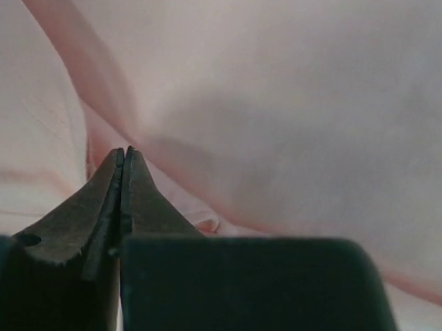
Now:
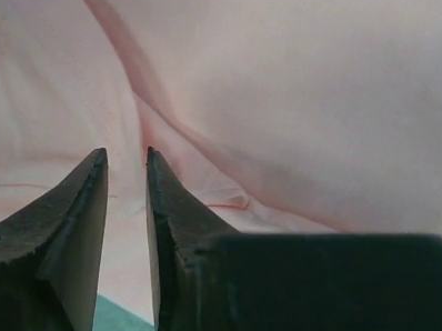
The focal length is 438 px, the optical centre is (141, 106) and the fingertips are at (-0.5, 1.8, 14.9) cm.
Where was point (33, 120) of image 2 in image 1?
out of view
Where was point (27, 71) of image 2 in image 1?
out of view
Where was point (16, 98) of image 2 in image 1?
out of view
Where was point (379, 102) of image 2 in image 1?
[364, 109]
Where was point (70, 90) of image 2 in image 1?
[10, 99]
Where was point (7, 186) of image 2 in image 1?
out of view
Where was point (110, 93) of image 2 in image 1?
[58, 101]
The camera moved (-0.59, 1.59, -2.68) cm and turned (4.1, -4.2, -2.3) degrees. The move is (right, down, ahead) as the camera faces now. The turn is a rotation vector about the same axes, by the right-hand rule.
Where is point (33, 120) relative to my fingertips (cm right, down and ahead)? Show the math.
Match in image 1: out of view, so can't triangulate
Estimated depth: about 21.1 cm
Right of the camera = (x - centre x) * depth / focal length = (33 - 141) * 21.1 / 438 = -5.2 cm
Down from the camera = (y - centre y) * depth / focal length = (120 - 106) * 21.1 / 438 = 0.7 cm
From the fingertips = (right, down, depth) - fingertips = (-5.2, 0.7, 21.1) - (-0.5, 1.8, 14.9) = (-4.7, -1.1, 6.2) cm
Between the fingers? no
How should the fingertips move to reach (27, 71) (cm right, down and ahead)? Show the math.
Match in image 1: out of view, so can't triangulate
Estimated depth: about 20.7 cm
Right of the camera = (x - centre x) * depth / focal length = (27 - 141) * 20.7 / 438 = -5.4 cm
Down from the camera = (y - centre y) * depth / focal length = (71 - 106) * 20.7 / 438 = -1.7 cm
From the fingertips = (right, down, depth) - fingertips = (-5.4, -1.7, 20.7) - (-0.5, 1.8, 14.9) = (-4.9, -3.5, 5.8) cm
Between the fingers? no
